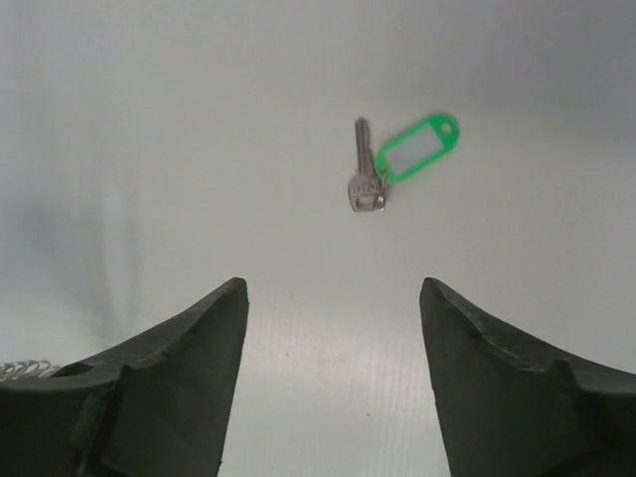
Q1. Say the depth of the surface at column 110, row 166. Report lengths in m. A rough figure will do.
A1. Seen from the camera, the surface at column 110, row 166 lies at a depth of 0.33 m.

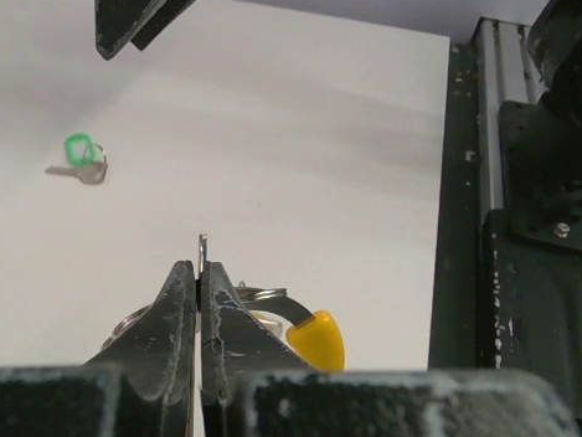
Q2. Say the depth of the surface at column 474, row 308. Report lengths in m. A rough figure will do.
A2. Seen from the camera, the surface at column 474, row 308 lies at a depth of 0.40 m.

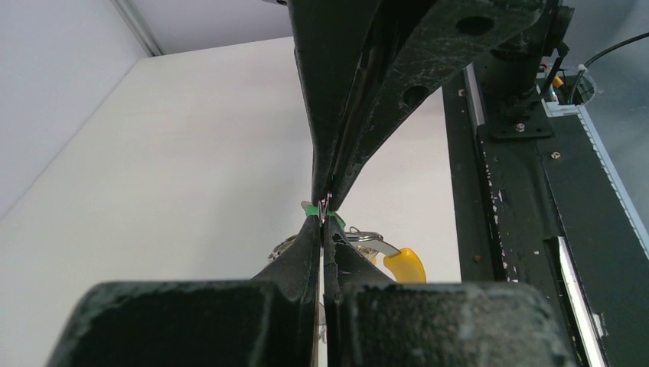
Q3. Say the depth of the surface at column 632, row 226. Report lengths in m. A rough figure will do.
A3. Seen from the camera, the surface at column 632, row 226 lies at a depth of 0.31 m.

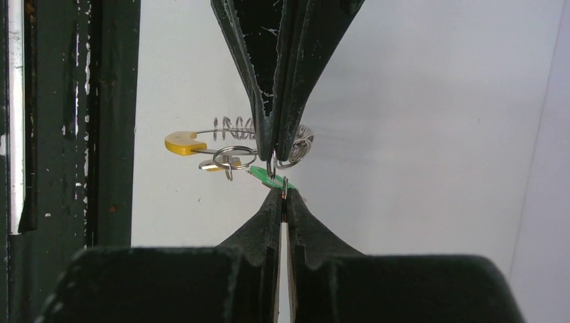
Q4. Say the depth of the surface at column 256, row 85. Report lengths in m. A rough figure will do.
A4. Seen from the camera, the surface at column 256, row 85 lies at a depth of 0.10 m.

